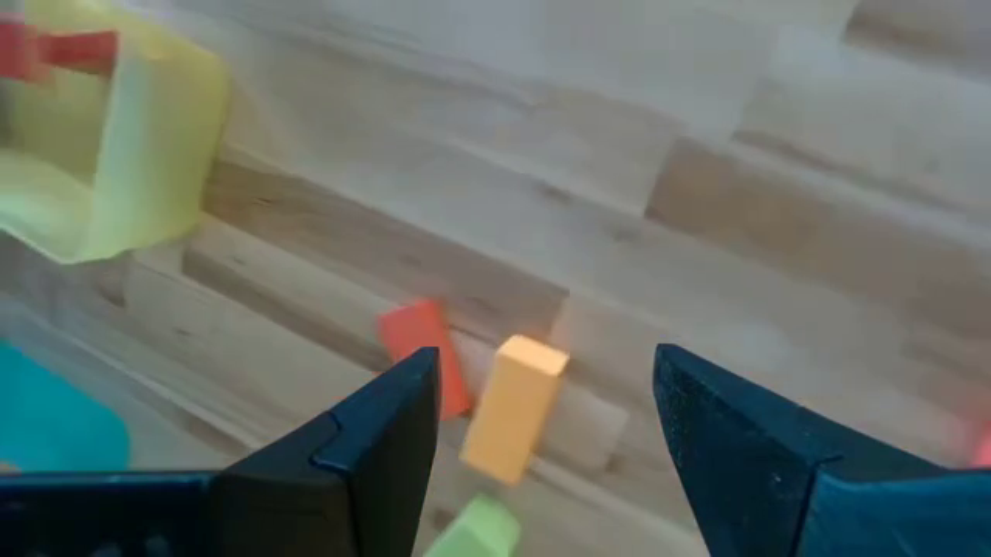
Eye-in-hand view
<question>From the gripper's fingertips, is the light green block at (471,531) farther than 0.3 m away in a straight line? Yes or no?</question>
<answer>no</answer>
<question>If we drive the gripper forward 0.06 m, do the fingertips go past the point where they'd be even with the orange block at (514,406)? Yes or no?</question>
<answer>no</answer>
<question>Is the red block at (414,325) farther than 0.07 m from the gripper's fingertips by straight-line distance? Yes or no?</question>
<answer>yes</answer>
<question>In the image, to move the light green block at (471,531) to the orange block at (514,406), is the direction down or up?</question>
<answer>up</answer>
